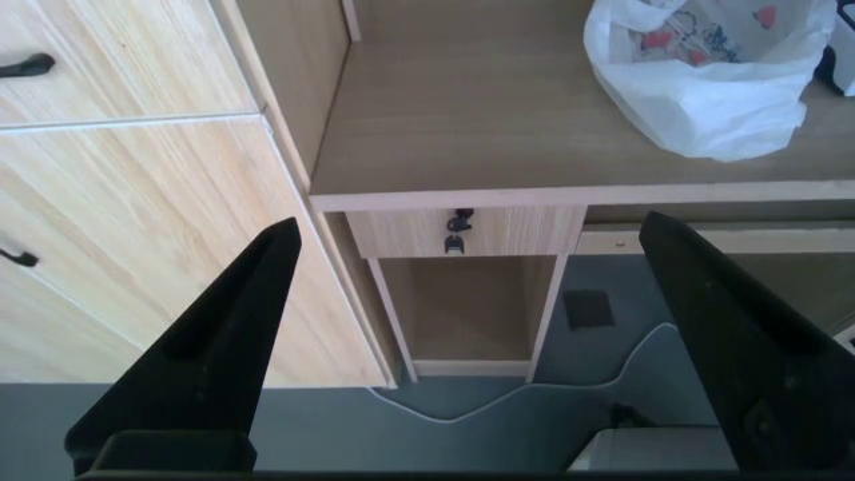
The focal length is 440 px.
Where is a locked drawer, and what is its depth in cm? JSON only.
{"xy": [502, 231], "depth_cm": 54.5}
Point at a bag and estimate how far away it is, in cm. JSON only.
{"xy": [702, 80], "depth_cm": 42.7}
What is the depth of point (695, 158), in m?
0.476
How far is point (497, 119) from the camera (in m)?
0.541
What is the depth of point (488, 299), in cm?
103.4
